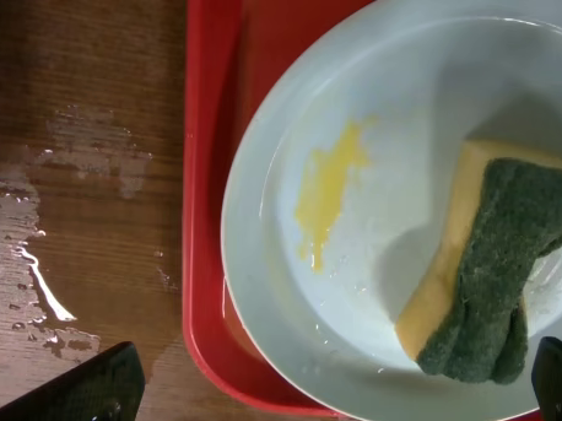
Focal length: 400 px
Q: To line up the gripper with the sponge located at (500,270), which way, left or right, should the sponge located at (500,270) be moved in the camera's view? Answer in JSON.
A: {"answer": "left"}
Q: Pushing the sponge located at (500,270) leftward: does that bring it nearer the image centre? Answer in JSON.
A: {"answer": "yes"}
